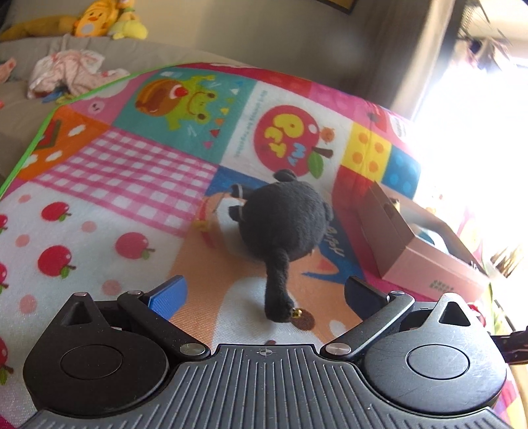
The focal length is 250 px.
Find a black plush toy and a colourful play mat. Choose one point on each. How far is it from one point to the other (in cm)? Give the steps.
Black plush toy: pixel (283, 221), depth ≈ 19.1 cm
Colourful play mat: pixel (131, 184), depth ≈ 23.9 cm
Offset across the image ≈ 16.3 cm
Depth offset = 23.9 − 19.1 = 4.8 cm
Total distance = √(offset across the image² + depth offset²) = √(16.3² + 4.8²) = 17.0 cm
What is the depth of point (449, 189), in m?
0.486
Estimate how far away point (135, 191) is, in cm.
23.2
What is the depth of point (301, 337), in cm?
16.3
